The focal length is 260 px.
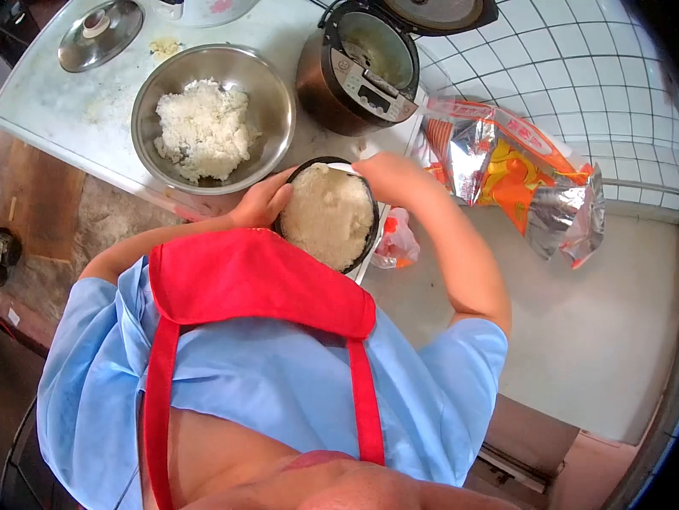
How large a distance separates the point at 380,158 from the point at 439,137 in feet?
1.580

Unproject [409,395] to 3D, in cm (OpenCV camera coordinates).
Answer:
(6.3, 12.1, 19.8)

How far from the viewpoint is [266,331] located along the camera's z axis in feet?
0.616

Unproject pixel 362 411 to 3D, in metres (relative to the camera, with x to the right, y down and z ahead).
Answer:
(0.020, 0.119, 0.172)

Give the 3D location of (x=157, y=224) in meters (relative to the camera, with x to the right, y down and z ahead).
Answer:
(-0.862, -0.151, 1.017)

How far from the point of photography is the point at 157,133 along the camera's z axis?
0.330 m

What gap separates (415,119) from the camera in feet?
2.223

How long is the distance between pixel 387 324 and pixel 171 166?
41.9 cm

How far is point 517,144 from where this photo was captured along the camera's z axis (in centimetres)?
47.5

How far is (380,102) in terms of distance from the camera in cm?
38.6

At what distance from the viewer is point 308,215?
42.3 cm

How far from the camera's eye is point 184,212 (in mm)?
410

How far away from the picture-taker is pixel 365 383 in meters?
0.191

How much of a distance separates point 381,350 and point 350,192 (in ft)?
0.992

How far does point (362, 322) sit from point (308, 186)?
0.260 m

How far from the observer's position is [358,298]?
0.849 ft

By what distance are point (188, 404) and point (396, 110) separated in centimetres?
49.3
